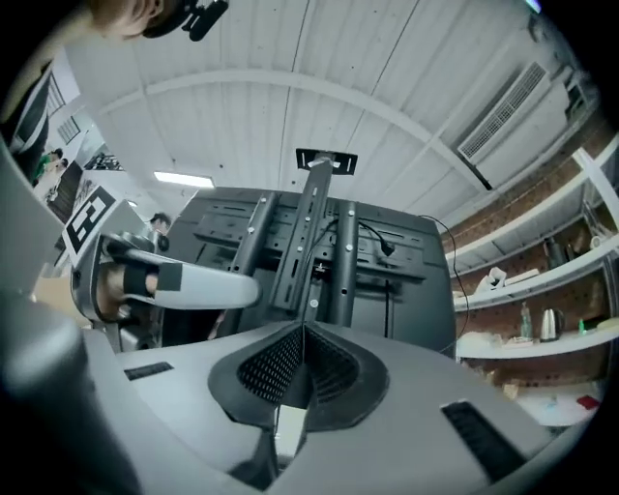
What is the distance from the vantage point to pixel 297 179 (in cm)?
190.3

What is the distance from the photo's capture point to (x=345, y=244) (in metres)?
0.295

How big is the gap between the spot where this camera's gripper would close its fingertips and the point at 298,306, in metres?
0.196

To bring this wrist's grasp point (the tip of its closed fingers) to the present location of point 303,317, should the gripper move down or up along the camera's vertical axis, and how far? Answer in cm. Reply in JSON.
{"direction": "down", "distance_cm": 10.2}

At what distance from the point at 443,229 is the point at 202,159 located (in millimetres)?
3674

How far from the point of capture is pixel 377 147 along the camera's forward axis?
4.248 feet

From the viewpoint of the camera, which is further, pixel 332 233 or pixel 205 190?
pixel 205 190

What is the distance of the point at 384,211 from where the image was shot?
1.798ft

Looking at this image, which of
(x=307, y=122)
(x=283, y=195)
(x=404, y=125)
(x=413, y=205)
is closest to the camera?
(x=283, y=195)

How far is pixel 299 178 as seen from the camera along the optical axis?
6.174ft

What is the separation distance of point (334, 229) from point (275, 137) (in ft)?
5.384

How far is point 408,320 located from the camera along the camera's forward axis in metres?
0.327

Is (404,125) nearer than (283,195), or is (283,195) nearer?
(283,195)

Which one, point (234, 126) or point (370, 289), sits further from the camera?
point (234, 126)

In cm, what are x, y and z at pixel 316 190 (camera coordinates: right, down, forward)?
(2.3, -16.9, 41.9)

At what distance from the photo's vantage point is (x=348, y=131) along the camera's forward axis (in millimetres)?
1223

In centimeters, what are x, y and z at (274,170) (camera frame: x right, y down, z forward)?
(-47.5, -104.9, 182.7)

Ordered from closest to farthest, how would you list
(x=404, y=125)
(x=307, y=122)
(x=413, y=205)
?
(x=404, y=125), (x=307, y=122), (x=413, y=205)

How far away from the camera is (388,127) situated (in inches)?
42.17

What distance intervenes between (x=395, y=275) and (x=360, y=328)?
6.15 inches

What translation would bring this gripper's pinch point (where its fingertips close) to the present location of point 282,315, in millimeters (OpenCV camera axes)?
(-54, 105, 211)

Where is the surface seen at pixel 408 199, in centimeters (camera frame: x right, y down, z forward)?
(141.7, -68.4, 179.4)

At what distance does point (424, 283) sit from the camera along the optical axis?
38.0 cm

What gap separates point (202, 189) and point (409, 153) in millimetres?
1887

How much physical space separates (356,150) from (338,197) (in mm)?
767

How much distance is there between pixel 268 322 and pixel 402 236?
40.9cm

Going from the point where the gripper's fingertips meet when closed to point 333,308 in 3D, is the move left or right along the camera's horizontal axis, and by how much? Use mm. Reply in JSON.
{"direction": "right", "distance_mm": 50}
